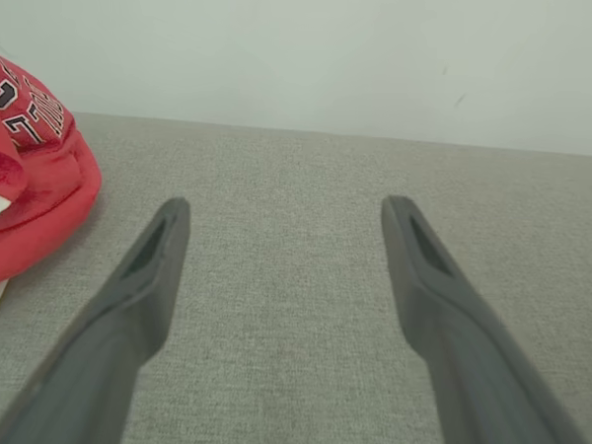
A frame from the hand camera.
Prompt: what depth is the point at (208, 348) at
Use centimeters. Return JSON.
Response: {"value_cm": 22.7}

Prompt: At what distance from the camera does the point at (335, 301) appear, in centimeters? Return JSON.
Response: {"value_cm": 25.9}

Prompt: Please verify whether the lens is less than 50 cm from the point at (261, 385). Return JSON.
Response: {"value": true}

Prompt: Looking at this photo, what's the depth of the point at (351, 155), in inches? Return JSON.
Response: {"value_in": 16.2}

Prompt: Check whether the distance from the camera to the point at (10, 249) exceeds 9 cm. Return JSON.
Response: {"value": true}

